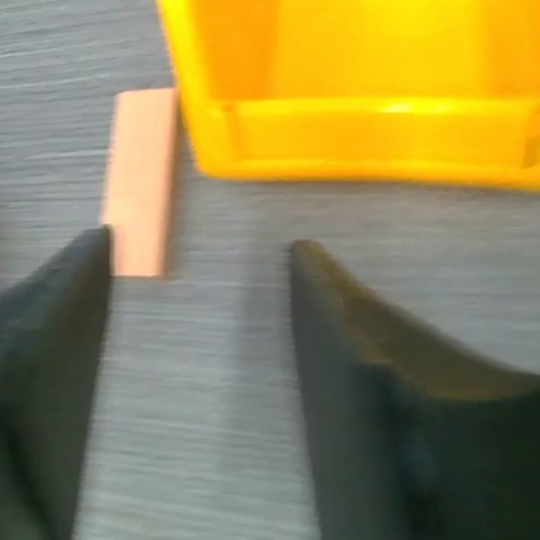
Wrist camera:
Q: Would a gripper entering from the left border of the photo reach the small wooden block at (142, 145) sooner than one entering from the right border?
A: yes
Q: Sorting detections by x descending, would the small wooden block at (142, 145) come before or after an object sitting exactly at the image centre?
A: after
